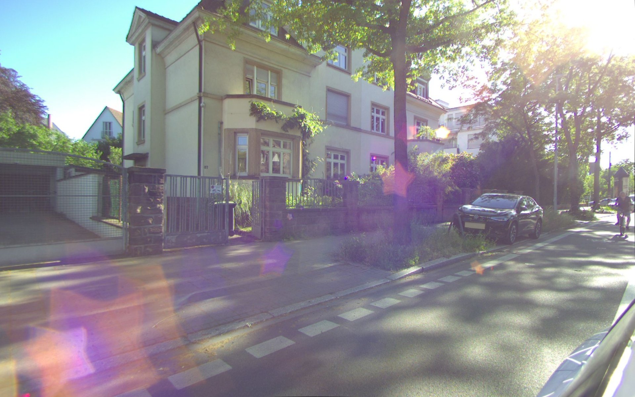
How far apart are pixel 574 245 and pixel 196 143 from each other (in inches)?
540

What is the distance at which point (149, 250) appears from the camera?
23.0 feet

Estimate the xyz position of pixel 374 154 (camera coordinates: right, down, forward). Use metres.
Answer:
(3.87, -2.50, 20.88)

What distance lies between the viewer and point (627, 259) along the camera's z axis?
7953mm

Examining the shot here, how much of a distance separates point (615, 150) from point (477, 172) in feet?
97.2

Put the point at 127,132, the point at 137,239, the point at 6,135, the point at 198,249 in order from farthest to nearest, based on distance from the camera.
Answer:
1. the point at 6,135
2. the point at 127,132
3. the point at 198,249
4. the point at 137,239

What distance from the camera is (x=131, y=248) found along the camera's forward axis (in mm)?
6980

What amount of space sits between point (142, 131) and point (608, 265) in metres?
19.1

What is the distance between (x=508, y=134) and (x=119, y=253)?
36.0 metres

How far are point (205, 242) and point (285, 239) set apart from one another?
7.30 feet

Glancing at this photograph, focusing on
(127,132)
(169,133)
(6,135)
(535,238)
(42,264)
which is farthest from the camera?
(6,135)

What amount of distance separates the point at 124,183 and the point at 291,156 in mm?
8644

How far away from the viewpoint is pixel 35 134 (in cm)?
2520

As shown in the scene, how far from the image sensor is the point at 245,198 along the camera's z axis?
12.4 m

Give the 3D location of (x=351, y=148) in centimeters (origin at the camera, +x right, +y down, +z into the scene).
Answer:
(221, -261, 1925)

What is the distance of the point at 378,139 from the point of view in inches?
828

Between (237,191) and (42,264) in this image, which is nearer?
(42,264)

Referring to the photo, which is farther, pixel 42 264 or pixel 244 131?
pixel 244 131

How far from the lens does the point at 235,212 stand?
1203cm

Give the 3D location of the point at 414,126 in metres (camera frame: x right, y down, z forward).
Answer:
(7.39, -4.80, 23.98)

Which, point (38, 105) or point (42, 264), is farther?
point (38, 105)

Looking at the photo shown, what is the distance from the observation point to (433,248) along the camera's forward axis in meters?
7.82

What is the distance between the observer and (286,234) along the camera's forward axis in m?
9.58
